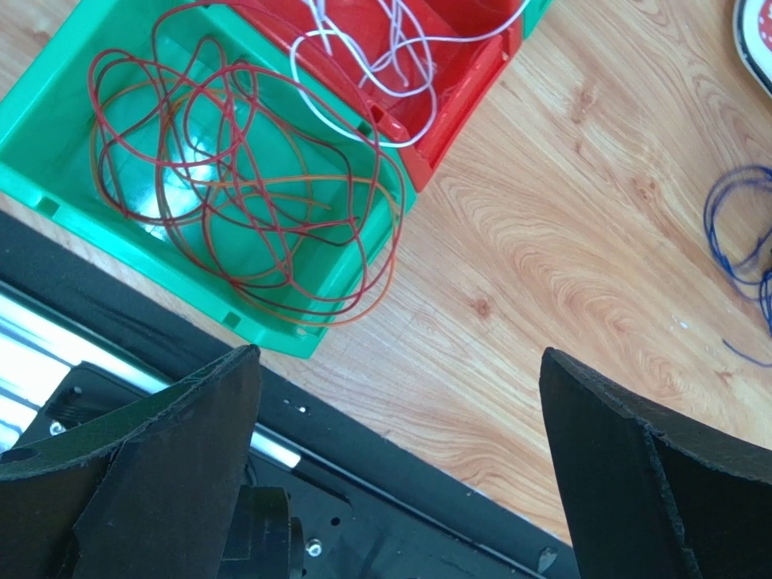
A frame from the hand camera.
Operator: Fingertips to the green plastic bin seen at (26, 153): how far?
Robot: About 20.4 centimetres from the green plastic bin seen at (26, 153).
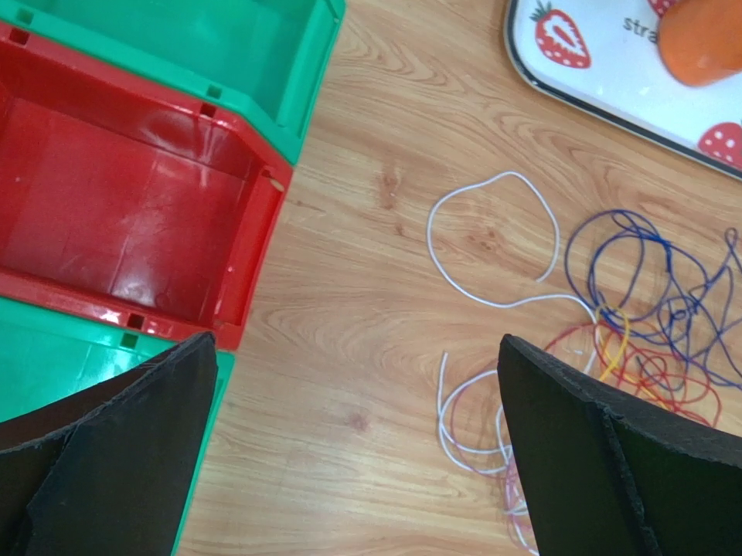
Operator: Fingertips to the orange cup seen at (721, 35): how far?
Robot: About 45.0 centimetres from the orange cup seen at (721, 35).
